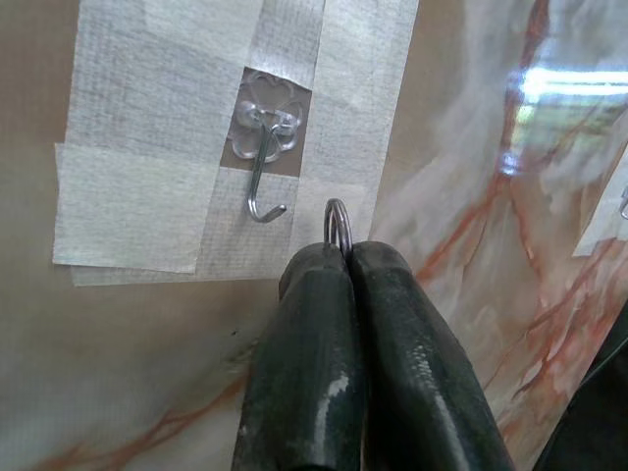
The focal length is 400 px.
- the point at 163,392 depth estimate: 0.12m
- the point at 261,313–the point at 582,319 distance: 0.32m
- the point at 582,319 depth: 0.33m
- the point at 592,221 distance from lens: 0.26m
- the point at 83,408 z-depth: 0.11m
- the point at 22,272 depth from viewpoint: 0.09m
